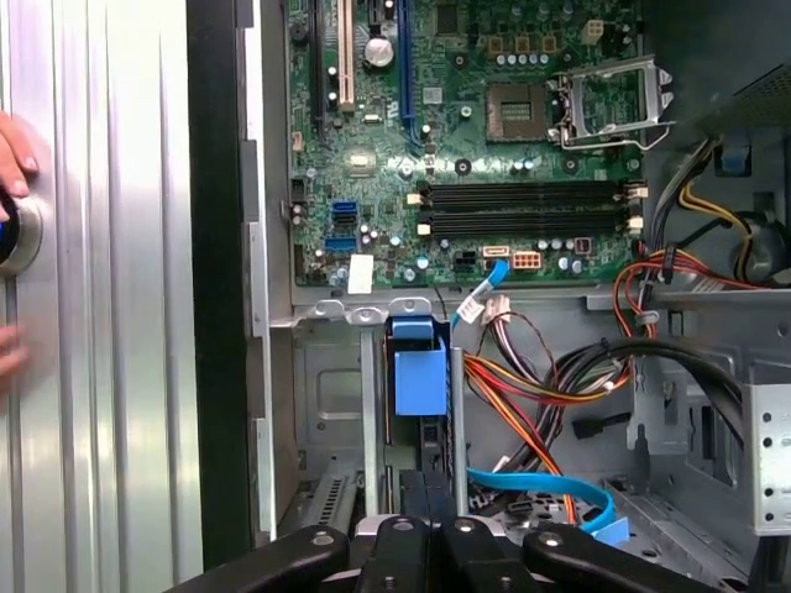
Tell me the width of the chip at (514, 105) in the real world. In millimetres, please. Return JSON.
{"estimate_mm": 40}

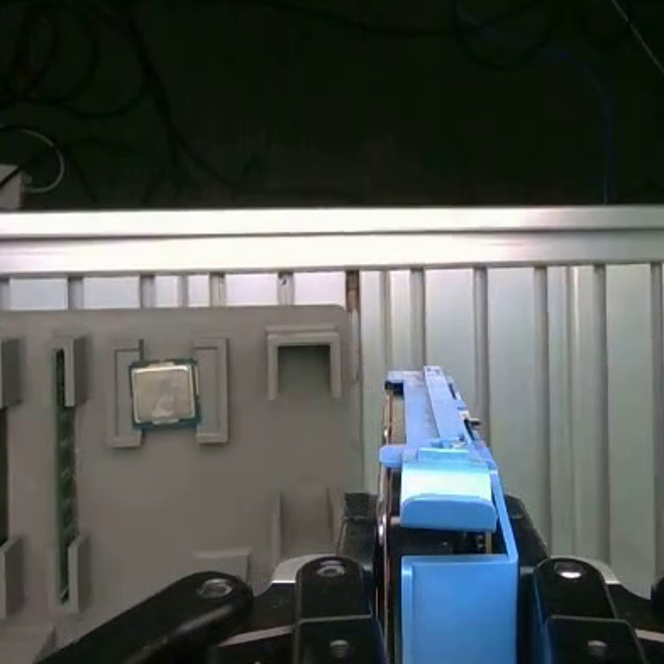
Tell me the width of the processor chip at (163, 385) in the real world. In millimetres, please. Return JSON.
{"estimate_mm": 35}

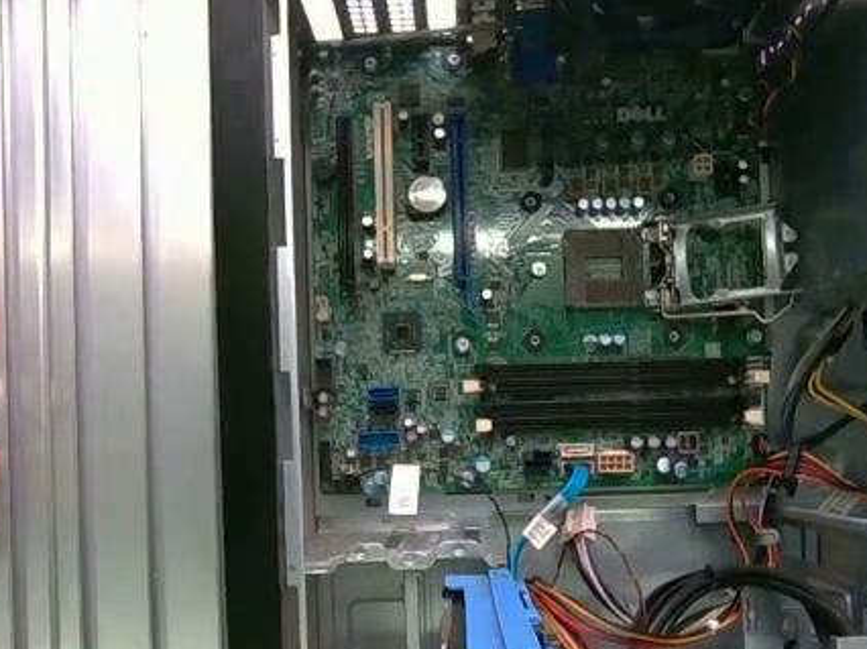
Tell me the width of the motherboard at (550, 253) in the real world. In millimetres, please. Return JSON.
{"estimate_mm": 250}

